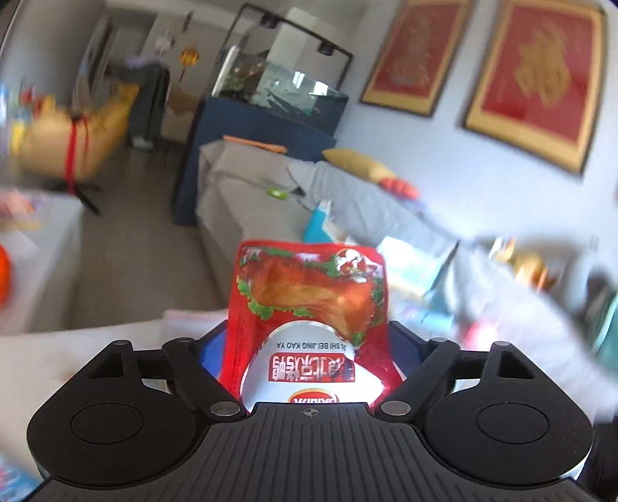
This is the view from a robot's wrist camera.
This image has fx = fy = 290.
Tell me how far into the scene point column 122, row 297 sits, measured from the camera. In meters, please. Just the number.
1.05

Where along the depth axis is point column 511, row 372, counting from the camera? In meters, please. Just the number.
0.07

Find which of point column 143, row 317 and point column 206, row 267 lies farther from the camera.
point column 206, row 267

